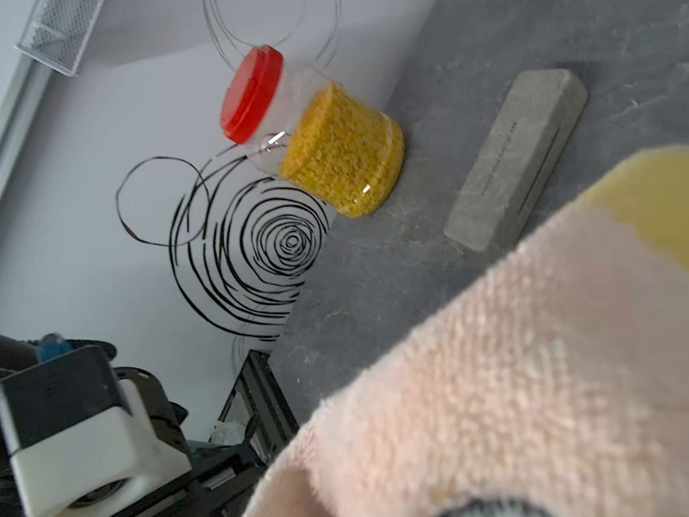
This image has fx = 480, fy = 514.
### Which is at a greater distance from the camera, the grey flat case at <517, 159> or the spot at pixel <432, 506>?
grey flat case at <517, 159>

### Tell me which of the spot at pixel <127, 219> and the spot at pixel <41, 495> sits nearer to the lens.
spot at pixel <41, 495>

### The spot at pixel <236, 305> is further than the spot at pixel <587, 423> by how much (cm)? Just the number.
74

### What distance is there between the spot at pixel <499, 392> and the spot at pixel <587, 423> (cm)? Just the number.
1

